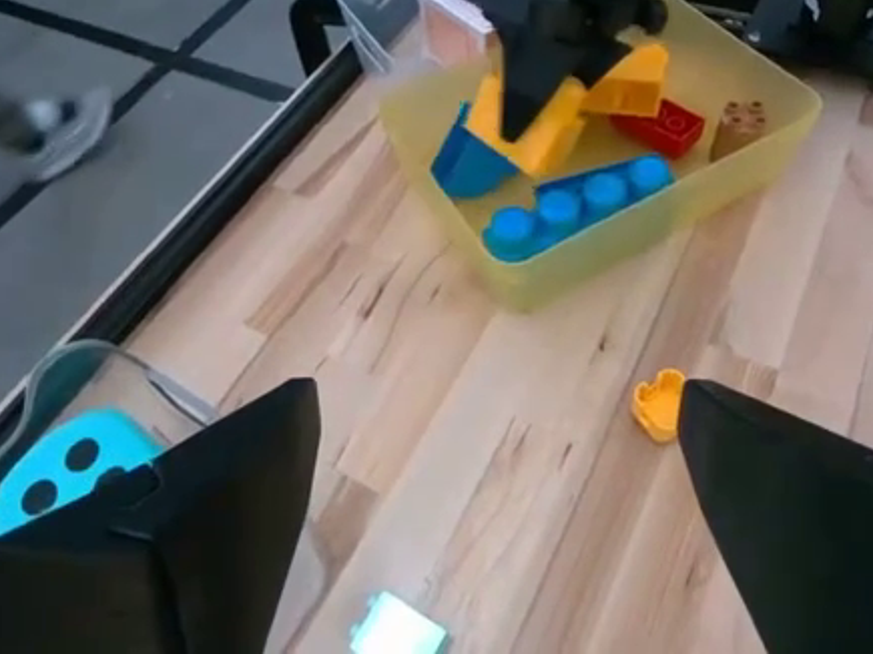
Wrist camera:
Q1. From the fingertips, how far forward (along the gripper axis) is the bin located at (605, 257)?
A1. 319 millimeters

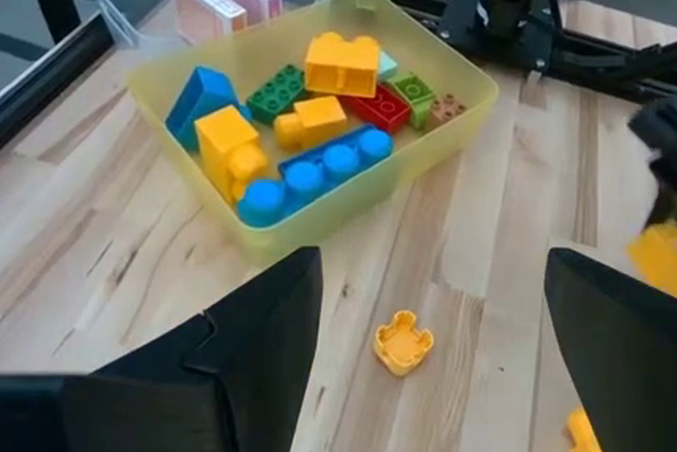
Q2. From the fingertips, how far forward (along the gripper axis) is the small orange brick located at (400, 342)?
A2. 195 millimeters

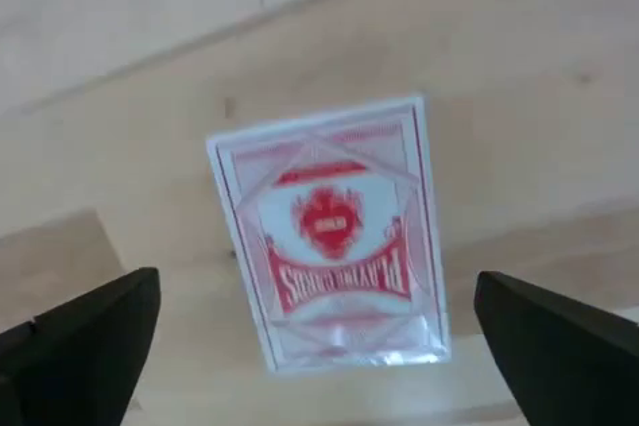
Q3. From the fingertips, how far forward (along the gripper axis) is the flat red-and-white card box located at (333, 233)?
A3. 53 millimeters

